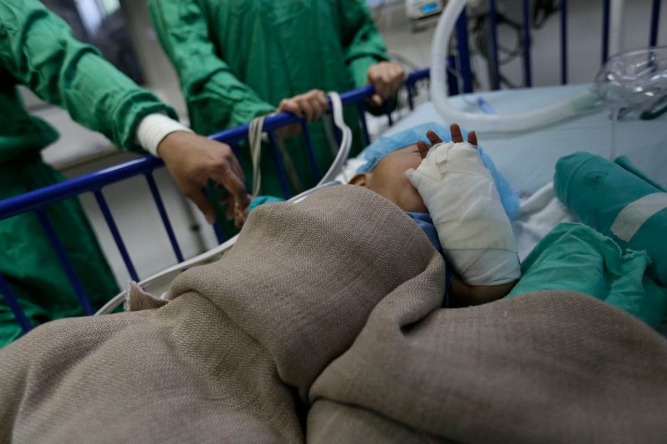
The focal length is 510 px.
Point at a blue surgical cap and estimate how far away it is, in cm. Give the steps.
Location: (446, 136)
Edge pixels: (379, 137), (518, 196)
Size in pixels = sqrt((518 - 379)**2 + (196 - 137)**2) = 151 px
Real size ~ 21.0 cm
Depth = focal length * real size / size in pixels = 510 * 21.0 / 151 = 70.9 cm
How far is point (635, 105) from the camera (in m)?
0.736
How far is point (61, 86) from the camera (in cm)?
72.7
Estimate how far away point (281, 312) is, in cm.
44.4
